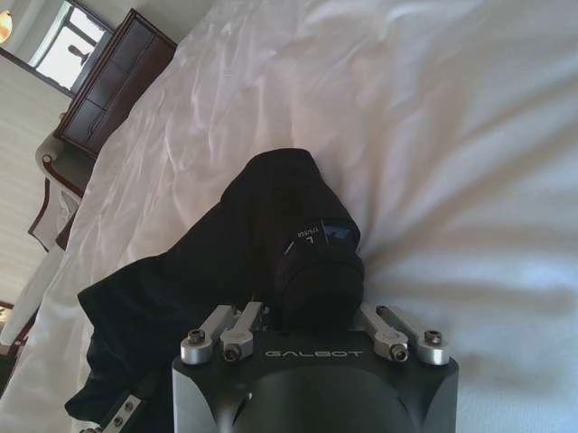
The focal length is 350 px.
Is the point at column 37, row 81 nearer the camera than the small size label at column 307, row 238, or is it the reverse?
=> The small size label at column 307, row 238
Can you tell how far the point at column 135, row 59 is from the camera?
=> 2.722 meters
Checking: how far is the point at column 541, row 30 from my camera right now?
=> 0.194 meters
Determine whether the point at column 463, row 311 is located at a distance greater than 0.075 meters from the camera.
=> Yes
How far is it from the point at column 250, row 214 over to the small size label at column 307, row 238?
=> 0.079 meters
distance camera the point at column 250, row 214
=> 0.255 meters
The point at column 133, row 173 is how far from the camera?
=> 0.775 meters
